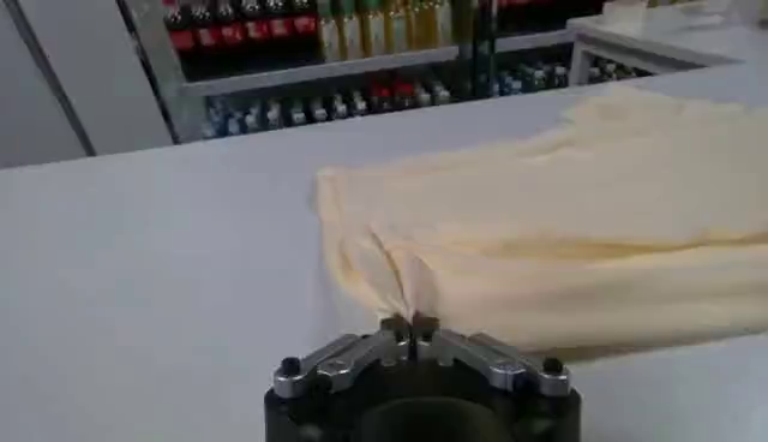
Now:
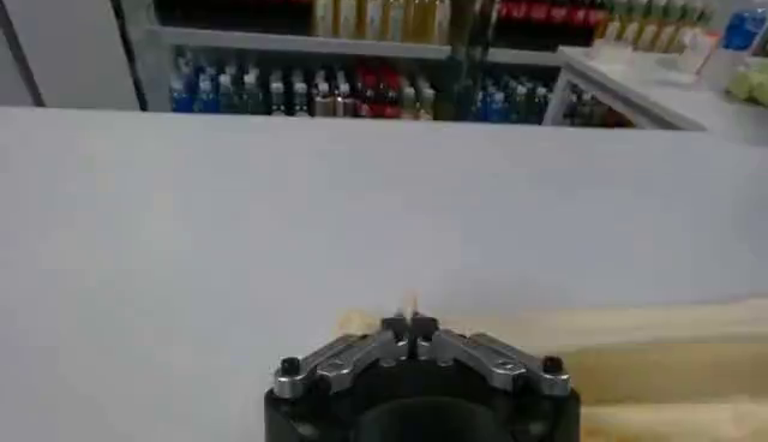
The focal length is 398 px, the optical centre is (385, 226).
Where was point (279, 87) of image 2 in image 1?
[300, 116]
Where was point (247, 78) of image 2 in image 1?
[270, 115]
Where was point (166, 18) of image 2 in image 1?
[193, 75]
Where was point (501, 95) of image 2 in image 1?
[518, 83]
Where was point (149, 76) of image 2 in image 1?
[185, 129]
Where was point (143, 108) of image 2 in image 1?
hidden
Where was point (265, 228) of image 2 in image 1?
[275, 219]
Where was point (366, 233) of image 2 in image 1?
[370, 209]
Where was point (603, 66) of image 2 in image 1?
[616, 28]
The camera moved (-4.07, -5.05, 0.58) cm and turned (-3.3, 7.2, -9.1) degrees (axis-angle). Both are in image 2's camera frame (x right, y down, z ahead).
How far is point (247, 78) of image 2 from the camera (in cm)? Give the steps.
In image 1: (270, 115)
Lens distortion: small
With the camera's turn undone = (270, 115) rotated by (3.3, -7.2, 9.1) degrees = (233, 62)
Parallax in y = 62 - 78 = -16 px
Pixels from centre = 62 - 226 = -164 px
Depth = (focal length · move down - pixels from centre · move ahead) / parallax = (398 · (-5.05) - (-164) · 0.58) / (-16) = (-2009.9 - (-95.12)) / (-16) = -1914.78 / (-16) = 119.7 cm
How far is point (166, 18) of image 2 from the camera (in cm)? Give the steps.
In image 1: (193, 75)
Lens distortion: small
With the camera's turn undone = (193, 75) rotated by (3.3, -7.2, 9.1) degrees = (153, 1)
Parallax in y = 1 - 18 = -17 px
Pixels from centre = 1 - 226 = -225 px
Depth = (focal length · move down - pixels from centre · move ahead) / parallax = (398 · (-5.05) - (-225) · 0.58) / (-17) = (-2009.9 - (-130.5)) / (-17) = -1879.4 / (-17) = 110.6 cm
